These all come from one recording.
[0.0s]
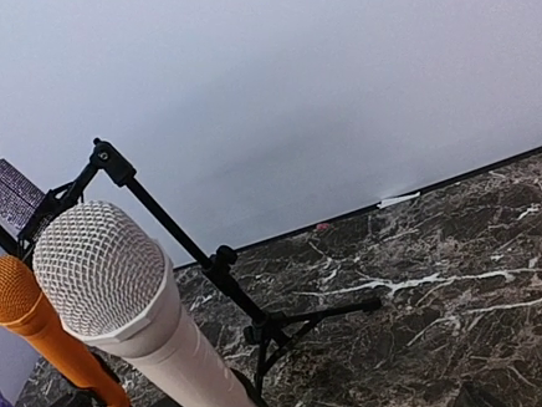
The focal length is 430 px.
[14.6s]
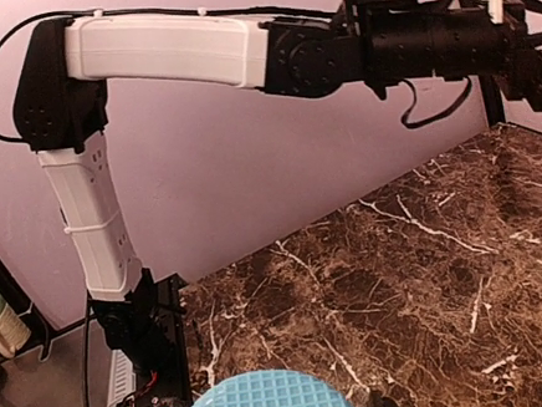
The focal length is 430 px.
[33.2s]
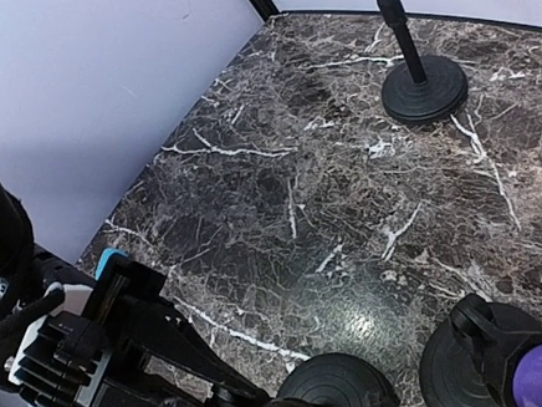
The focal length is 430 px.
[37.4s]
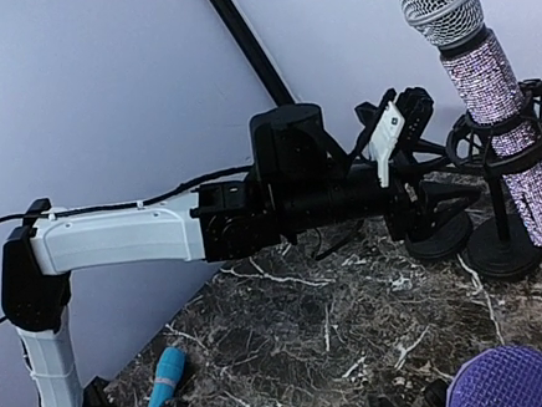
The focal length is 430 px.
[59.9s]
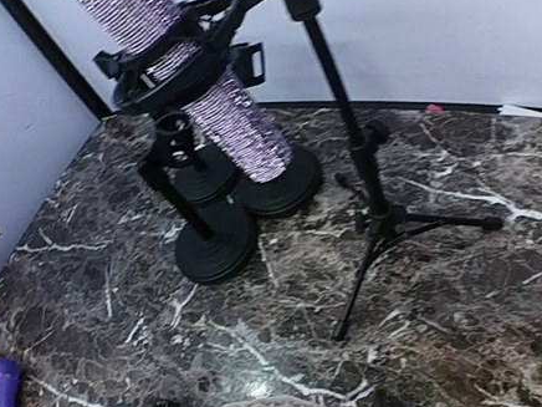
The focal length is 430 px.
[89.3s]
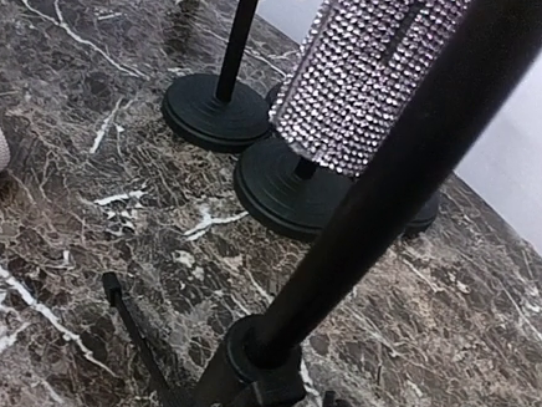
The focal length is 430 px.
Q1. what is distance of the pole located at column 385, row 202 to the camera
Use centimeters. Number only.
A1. 5.4

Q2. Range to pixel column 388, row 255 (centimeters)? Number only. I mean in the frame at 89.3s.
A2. 36.5

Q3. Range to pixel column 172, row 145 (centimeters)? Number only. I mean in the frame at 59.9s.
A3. 39.7

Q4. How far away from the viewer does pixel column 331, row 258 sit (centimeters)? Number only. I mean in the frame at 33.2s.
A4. 43.7

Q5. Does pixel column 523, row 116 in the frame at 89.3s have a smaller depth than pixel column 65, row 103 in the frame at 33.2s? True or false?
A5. true

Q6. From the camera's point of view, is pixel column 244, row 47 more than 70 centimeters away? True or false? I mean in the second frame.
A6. false

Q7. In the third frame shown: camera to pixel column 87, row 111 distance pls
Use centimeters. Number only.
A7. 67.1

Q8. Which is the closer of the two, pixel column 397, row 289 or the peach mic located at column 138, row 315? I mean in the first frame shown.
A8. peach mic located at column 138, row 315

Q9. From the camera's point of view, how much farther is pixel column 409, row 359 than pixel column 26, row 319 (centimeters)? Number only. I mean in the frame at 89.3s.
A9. 7.5

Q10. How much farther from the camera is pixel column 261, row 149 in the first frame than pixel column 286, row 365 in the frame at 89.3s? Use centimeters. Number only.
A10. 50.4

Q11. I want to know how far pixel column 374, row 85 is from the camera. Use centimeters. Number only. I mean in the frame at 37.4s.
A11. 74.4

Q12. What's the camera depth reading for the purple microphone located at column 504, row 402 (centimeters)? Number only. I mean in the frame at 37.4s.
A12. 12.3

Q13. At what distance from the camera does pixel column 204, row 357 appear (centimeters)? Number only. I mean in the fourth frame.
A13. 68.5

